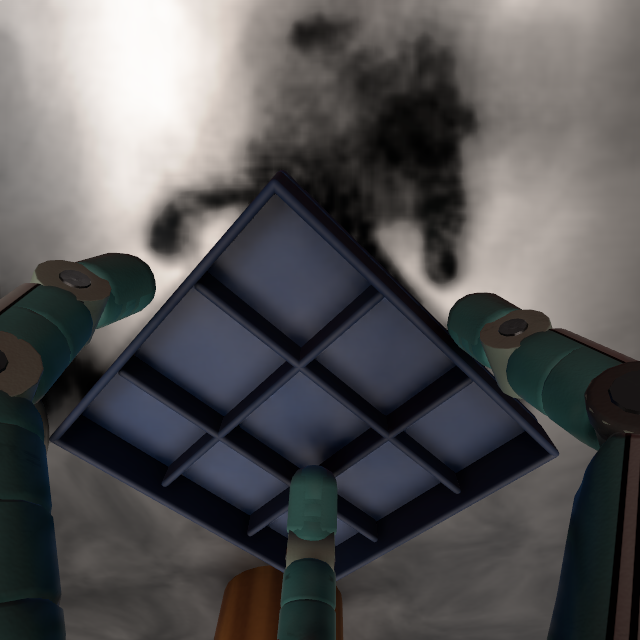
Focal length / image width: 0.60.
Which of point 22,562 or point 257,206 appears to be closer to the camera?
point 22,562

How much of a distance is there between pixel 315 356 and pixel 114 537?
0.548 ft

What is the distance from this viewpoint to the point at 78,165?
123 mm

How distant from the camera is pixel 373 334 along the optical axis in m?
0.142

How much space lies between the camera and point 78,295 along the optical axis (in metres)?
0.090

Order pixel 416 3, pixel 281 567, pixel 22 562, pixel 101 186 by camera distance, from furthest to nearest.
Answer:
1. pixel 281 567
2. pixel 101 186
3. pixel 416 3
4. pixel 22 562

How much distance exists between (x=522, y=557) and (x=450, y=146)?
21.1 cm

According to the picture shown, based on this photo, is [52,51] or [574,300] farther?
[574,300]

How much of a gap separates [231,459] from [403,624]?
0.562 feet

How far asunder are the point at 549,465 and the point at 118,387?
0.615ft

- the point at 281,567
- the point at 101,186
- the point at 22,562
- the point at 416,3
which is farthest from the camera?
the point at 281,567

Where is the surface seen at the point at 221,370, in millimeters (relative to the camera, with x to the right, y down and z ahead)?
(-37, 19, 150)

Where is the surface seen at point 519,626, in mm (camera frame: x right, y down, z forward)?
(122, 187, 242)

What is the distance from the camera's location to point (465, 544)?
0.206 m

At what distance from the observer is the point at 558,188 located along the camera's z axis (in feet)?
0.403

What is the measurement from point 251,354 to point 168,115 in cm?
8.1

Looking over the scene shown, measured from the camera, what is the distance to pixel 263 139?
11.8 cm

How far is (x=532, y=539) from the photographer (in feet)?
0.666

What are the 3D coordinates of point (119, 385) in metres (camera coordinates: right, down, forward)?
(-0.078, 0.026, 0.155)

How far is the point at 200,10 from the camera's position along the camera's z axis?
104mm

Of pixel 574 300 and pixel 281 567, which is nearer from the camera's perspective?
pixel 574 300

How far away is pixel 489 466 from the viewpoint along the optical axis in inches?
6.37

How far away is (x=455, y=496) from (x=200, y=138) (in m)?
0.164
